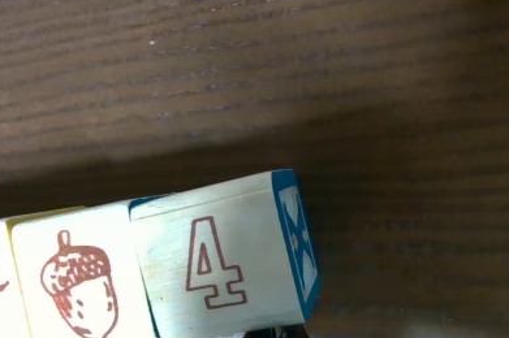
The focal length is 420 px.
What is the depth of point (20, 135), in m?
0.125
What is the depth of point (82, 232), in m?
0.088
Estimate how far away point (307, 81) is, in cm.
10.5
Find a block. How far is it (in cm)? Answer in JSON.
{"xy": [221, 233], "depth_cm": 8.1}
